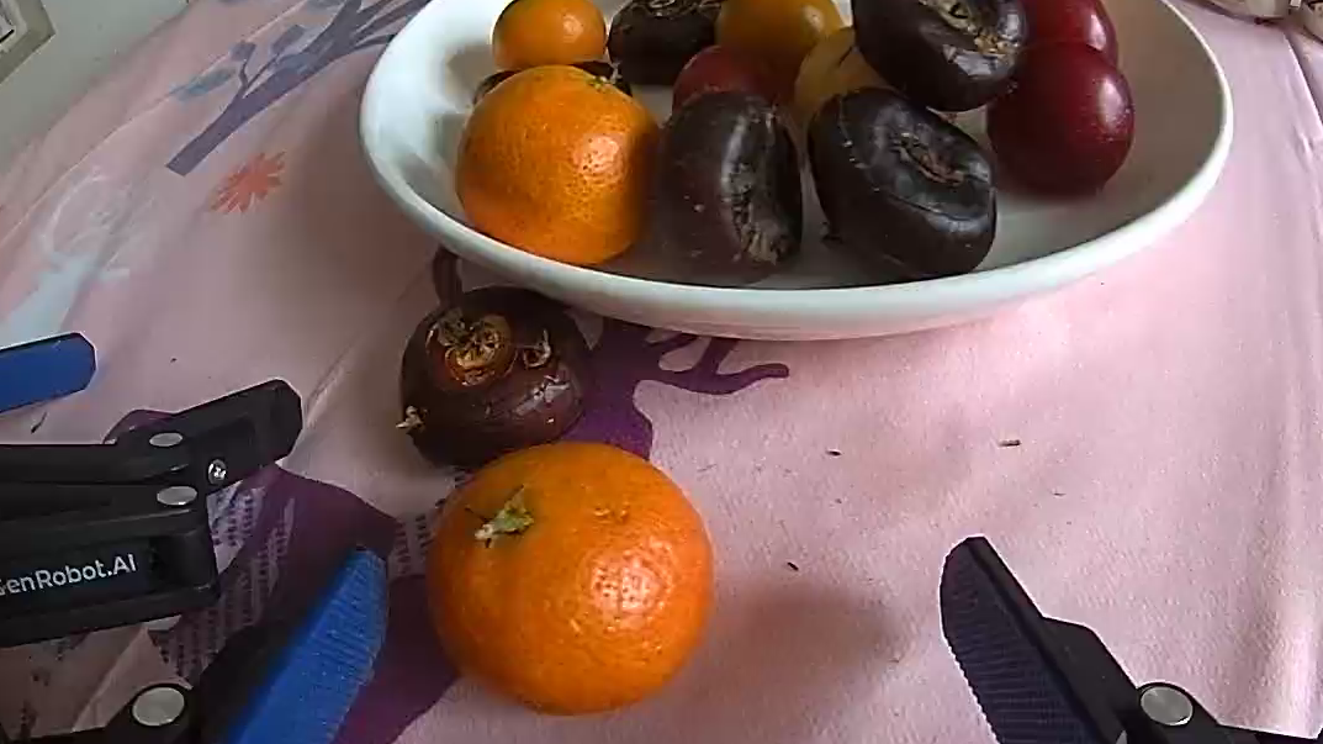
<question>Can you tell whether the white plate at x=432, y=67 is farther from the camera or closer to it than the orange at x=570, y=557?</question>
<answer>farther</answer>
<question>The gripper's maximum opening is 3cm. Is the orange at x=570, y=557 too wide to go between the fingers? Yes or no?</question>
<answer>yes</answer>
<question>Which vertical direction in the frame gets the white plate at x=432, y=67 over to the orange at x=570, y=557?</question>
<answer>down</answer>
